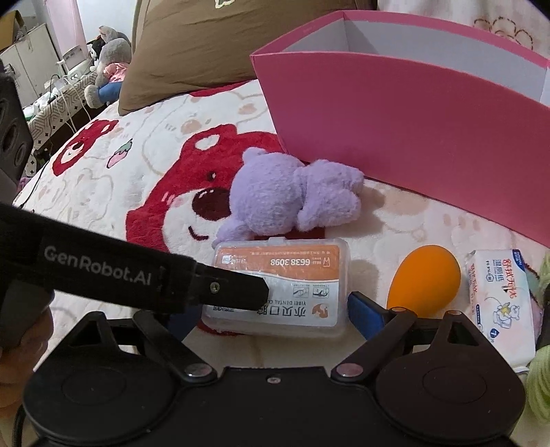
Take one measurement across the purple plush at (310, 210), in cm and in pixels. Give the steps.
True size ≈ 9.6 cm
Edge pixels: (229, 196), (356, 219)
Apparent size = √((356 - 229)² + (219 - 196)²) = 129 px
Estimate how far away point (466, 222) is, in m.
0.156
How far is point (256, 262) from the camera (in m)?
0.137
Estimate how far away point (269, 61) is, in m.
0.152
